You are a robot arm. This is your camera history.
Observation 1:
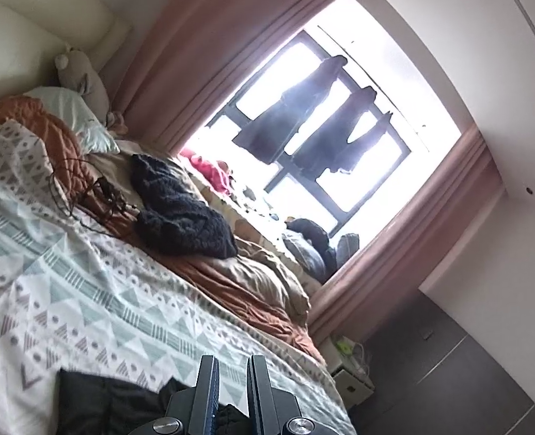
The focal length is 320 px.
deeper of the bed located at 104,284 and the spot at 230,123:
The spot at 230,123.
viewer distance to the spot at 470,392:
4.5 feet.
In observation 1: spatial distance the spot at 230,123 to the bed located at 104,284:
7.4 feet.
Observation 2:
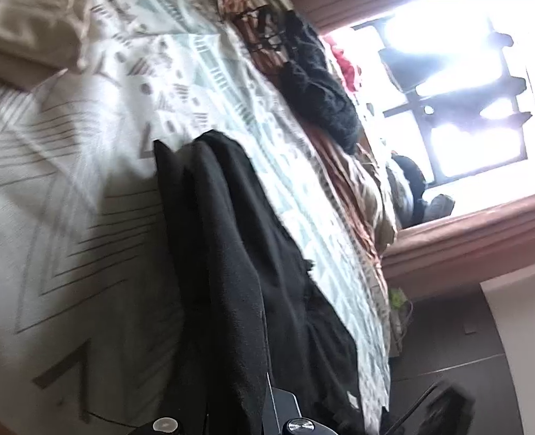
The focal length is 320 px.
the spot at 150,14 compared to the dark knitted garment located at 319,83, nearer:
The spot at 150,14.
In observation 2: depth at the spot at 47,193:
0.5 feet.
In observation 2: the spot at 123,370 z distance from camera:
0.5 feet.
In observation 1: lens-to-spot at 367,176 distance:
9.8 feet.
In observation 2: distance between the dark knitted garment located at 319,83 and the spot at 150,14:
2.4 feet.
